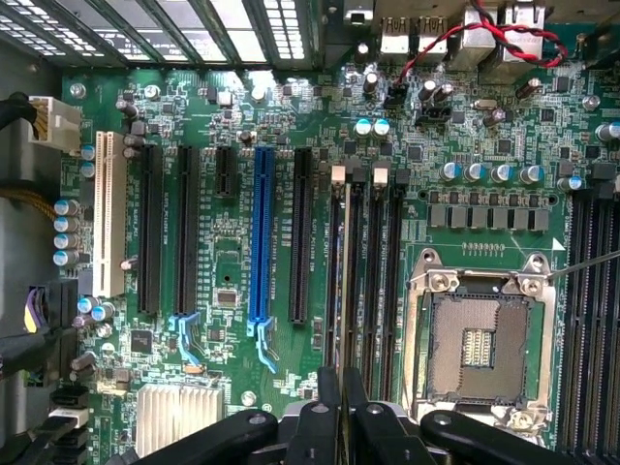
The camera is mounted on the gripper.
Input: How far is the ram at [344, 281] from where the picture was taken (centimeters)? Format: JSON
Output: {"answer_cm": 20.1}
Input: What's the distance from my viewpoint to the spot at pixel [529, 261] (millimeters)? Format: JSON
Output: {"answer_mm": 198}
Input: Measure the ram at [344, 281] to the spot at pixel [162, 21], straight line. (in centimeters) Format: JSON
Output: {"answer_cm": 14.6}
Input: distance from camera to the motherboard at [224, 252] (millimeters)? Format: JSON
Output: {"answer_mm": 208}
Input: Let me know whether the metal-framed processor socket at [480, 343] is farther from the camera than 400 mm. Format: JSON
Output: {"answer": false}
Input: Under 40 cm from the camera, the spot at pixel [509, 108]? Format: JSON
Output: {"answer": true}
